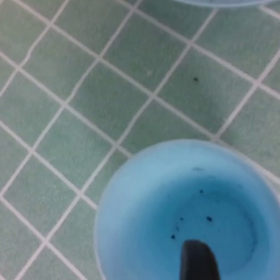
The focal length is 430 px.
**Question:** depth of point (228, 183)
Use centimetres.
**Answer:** 25.7

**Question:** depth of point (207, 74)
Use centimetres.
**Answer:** 28.6

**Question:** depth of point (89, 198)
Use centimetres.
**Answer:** 29.1

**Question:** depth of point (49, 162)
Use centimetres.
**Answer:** 30.4

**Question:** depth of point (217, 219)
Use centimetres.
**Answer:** 26.4

